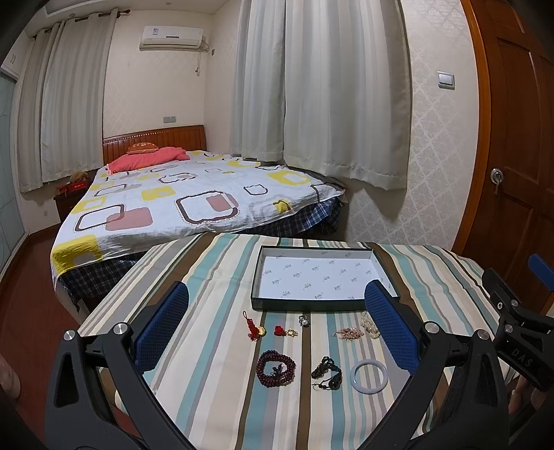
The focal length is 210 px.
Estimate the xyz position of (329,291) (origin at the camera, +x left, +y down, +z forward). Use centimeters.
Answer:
(-12.5, 16.2, 47.7)

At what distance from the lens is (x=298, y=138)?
1321mm

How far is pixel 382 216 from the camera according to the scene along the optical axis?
1.104m

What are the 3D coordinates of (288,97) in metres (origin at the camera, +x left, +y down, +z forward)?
(-0.073, -0.827, 1.228)

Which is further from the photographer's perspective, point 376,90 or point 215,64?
point 215,64

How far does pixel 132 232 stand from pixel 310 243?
24.25 inches

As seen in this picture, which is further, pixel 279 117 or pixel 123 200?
pixel 279 117

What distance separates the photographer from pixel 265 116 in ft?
4.654

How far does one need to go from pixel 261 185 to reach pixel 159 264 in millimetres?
717

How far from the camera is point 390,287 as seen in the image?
45.2 cm

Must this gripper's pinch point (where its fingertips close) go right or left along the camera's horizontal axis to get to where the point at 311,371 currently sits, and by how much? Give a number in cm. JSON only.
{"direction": "right", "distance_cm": 5.7}

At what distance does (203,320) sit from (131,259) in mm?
426

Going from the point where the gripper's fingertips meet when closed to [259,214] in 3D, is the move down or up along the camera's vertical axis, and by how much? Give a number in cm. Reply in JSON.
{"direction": "up", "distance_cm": 7.5}

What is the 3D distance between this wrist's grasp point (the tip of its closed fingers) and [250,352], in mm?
277

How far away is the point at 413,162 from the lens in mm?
882

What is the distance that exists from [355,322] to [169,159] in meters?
2.225

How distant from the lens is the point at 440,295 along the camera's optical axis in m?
0.428

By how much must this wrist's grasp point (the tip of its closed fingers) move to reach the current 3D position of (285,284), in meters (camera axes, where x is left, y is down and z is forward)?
(-0.020, 0.112, 0.368)

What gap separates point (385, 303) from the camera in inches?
3.53

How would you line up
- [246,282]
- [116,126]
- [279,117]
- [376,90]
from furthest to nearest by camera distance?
1. [116,126]
2. [279,117]
3. [376,90]
4. [246,282]

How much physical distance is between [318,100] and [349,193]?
0.586m

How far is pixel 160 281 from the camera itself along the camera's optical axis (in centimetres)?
47.8

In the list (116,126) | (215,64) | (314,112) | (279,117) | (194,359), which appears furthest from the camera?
(215,64)

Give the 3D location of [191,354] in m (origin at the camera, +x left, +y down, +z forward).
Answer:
(0.151, 0.232, 0.303)

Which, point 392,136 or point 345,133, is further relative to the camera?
point 345,133

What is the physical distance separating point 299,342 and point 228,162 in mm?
1679

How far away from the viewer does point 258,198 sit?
1015 mm
